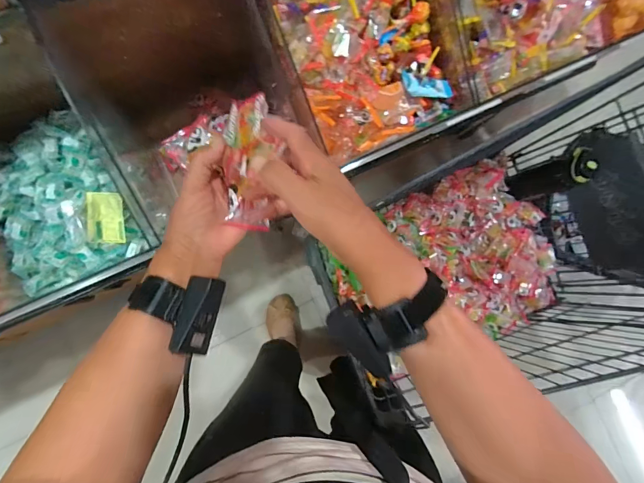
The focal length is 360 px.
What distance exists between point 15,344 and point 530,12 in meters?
1.56

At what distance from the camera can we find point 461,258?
0.82 meters

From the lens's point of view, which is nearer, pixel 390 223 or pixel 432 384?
pixel 432 384

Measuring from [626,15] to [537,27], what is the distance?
0.15 metres

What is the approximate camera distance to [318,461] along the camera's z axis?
0.35 m

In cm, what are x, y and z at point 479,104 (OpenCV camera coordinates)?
(23.4, -20.4, 52.9)

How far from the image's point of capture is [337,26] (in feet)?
1.54

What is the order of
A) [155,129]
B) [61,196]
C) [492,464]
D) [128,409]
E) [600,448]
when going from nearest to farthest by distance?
[492,464] < [128,409] < [61,196] < [155,129] < [600,448]

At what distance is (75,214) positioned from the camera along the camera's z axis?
51.3cm

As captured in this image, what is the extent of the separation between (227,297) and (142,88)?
753 millimetres

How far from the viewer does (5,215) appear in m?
0.53

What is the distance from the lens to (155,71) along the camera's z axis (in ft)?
1.88

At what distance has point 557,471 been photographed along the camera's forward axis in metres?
0.22

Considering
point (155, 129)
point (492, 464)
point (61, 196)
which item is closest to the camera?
point (492, 464)

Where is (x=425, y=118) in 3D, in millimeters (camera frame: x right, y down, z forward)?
(158, -188, 547)

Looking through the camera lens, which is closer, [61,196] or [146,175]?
[61,196]

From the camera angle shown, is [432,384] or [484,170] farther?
[484,170]

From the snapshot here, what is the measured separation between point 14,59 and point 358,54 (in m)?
0.50

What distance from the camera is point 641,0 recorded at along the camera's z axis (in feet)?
1.72

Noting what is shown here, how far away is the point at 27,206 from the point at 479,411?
64.7 cm

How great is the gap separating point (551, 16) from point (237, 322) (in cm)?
110.9

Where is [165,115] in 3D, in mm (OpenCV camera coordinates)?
(-275, -221, 627)

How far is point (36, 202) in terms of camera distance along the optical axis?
1.702 feet
